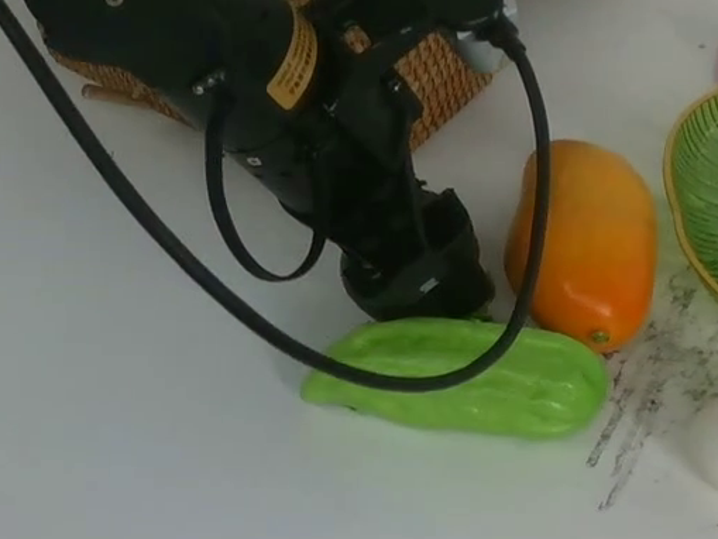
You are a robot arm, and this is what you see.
What's the distance to the spot at pixel <457, 210> from the camera position?
(a) 53.2 centimetres (b) 202.4 centimetres (c) 103.8 centimetres
(a) 53.2 centimetres
What's the distance to the spot at pixel <387, 10> from the camera position?
(a) 51.0 centimetres (b) 24.3 centimetres
(a) 51.0 centimetres
What's the distance to the spot at pixel <191, 377> from the camera position?
(a) 110.2 centimetres (b) 59.4 centimetres
(b) 59.4 centimetres
What's the distance to the spot at pixel <445, 377> from the camera position?
(a) 53.4 centimetres (b) 83.7 centimetres (c) 205.1 centimetres (d) 131.0 centimetres
(a) 53.4 centimetres
What's the distance to the spot at pixel <92, 337> from the camera position?
(a) 93.0 centimetres (b) 61.3 centimetres
(b) 61.3 centimetres
